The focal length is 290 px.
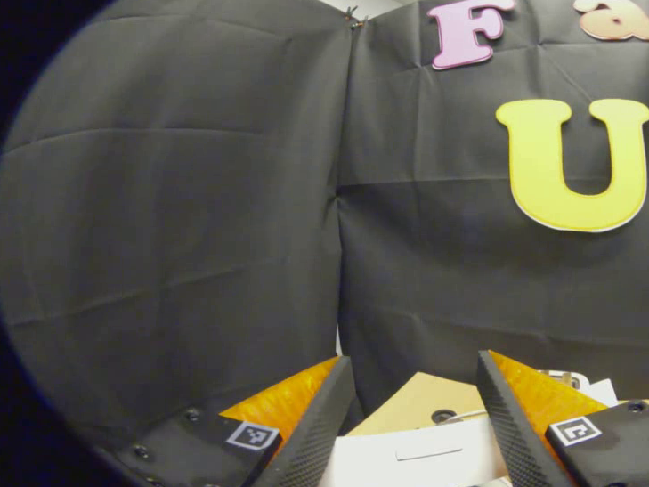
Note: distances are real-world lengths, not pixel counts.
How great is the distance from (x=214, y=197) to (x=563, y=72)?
90.3cm

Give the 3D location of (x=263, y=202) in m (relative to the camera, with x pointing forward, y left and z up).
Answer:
(0.744, 0.166, 0.120)

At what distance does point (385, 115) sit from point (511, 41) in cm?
44.6

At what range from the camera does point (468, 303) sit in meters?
0.60

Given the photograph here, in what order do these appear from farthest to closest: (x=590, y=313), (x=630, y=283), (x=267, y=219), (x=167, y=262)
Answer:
(x=267, y=219)
(x=167, y=262)
(x=590, y=313)
(x=630, y=283)

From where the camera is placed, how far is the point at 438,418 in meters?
0.49

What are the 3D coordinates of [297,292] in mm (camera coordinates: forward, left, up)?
(818, 82, -159)

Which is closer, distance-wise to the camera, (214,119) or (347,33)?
(214,119)

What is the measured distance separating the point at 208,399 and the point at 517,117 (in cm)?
116.2

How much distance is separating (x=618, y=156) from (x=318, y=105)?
81.9 centimetres

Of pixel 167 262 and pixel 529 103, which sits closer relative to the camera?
pixel 529 103

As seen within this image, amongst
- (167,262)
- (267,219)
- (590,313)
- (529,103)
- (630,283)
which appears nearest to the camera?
(630,283)

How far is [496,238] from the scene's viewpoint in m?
0.53

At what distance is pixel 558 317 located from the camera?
432mm

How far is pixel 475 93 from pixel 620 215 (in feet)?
1.55

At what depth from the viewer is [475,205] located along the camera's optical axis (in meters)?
0.56

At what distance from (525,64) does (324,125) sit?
60.7 centimetres

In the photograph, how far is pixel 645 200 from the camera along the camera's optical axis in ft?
0.86

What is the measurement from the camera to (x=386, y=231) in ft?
2.53

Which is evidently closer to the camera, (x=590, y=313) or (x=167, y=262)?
(x=590, y=313)

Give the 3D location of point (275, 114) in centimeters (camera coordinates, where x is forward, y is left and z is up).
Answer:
(72.6, 16.2, 40.3)

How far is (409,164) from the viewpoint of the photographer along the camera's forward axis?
0.69 metres

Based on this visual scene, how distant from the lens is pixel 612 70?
25.2 cm
